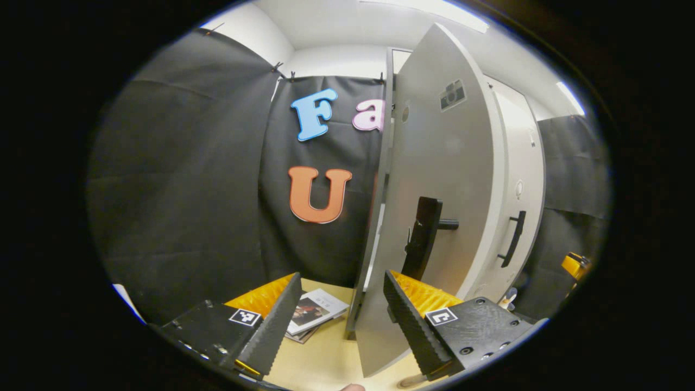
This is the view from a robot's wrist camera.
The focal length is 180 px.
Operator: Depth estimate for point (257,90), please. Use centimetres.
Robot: about 63.8 cm
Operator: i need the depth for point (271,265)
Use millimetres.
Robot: about 899 mm
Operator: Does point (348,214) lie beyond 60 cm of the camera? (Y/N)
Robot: Y
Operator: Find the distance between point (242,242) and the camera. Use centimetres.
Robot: about 72.9 cm
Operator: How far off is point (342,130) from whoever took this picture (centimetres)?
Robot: about 83.3 cm
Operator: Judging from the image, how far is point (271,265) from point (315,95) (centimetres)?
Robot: about 115.1 cm
